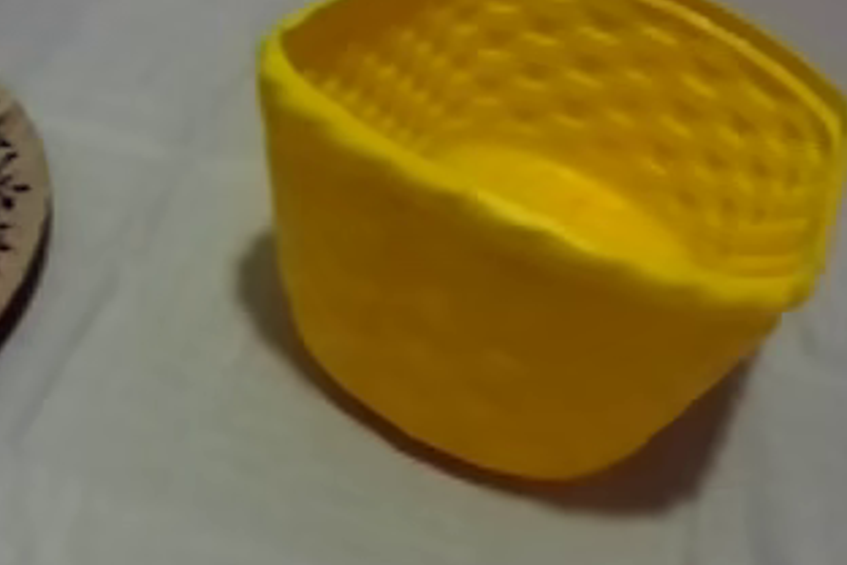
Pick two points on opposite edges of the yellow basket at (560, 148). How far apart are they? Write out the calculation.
Physical span ~ 16.3 cm
Edges: (262, 69), (772, 324)
Apparent span = sqrt((772 - 262)**2 + (324 - 69)**2) = 570 px
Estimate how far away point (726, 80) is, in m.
0.42
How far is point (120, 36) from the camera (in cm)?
49.6
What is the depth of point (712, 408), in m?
0.40
